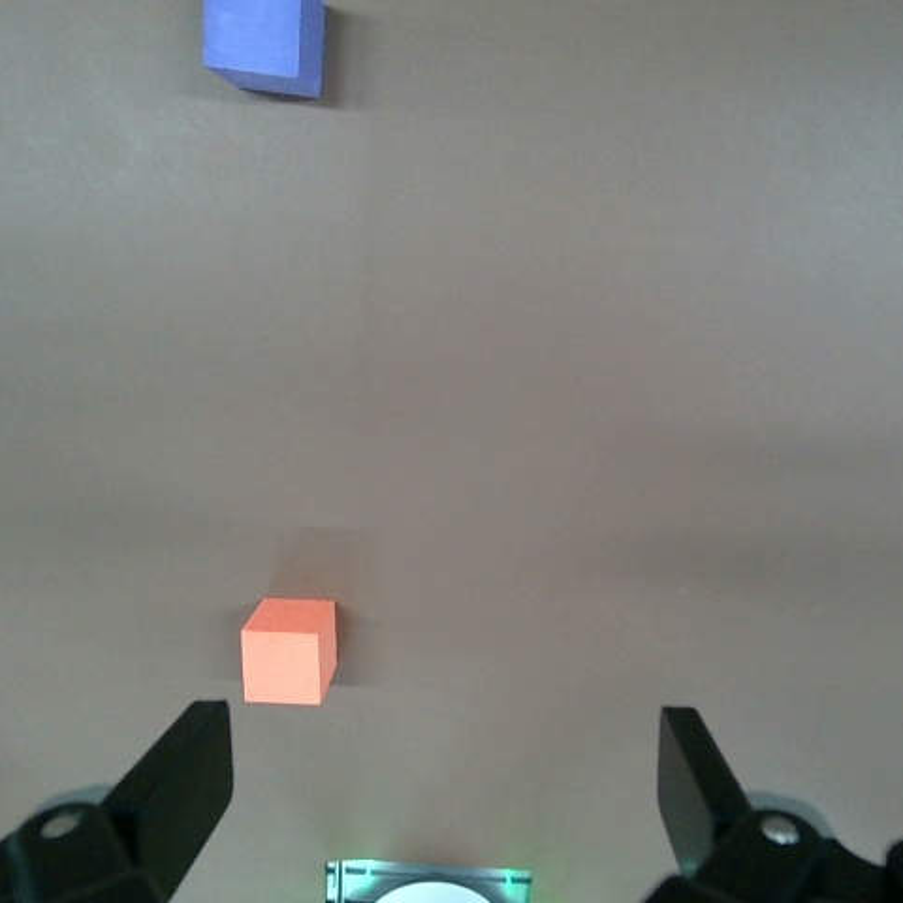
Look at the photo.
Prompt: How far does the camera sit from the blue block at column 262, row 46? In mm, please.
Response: I'd estimate 450 millimeters.

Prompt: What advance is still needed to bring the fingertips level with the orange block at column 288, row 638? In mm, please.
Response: The orange block at column 288, row 638: 385 millimeters.

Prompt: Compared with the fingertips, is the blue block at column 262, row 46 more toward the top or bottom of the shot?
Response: The blue block at column 262, row 46 is closer to the top edge than the fingertips.

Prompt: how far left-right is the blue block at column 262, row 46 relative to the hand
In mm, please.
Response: Should be 134 millimeters to the left.

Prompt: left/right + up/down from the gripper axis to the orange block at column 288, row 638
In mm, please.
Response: Move the gripper 148 millimeters to the left and 127 millimeters down.

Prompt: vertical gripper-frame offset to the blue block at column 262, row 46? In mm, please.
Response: Shift 279 millimeters up to line up.

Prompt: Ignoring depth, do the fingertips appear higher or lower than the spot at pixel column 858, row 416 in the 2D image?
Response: In the 2D image, the fingertips appear lower than the spot at pixel column 858, row 416.

